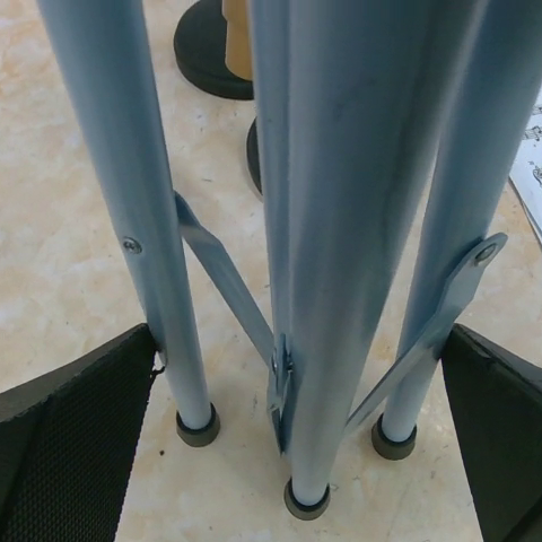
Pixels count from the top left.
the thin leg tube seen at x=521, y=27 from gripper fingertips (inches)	4.0
